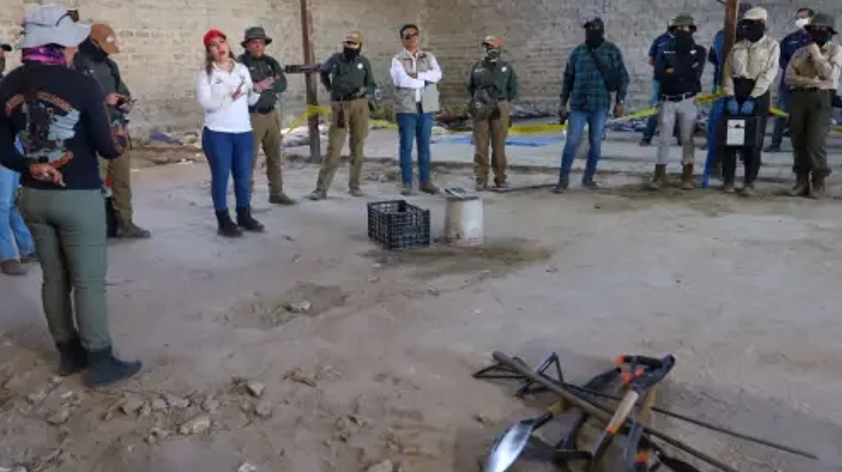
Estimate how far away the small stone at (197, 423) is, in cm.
286.0
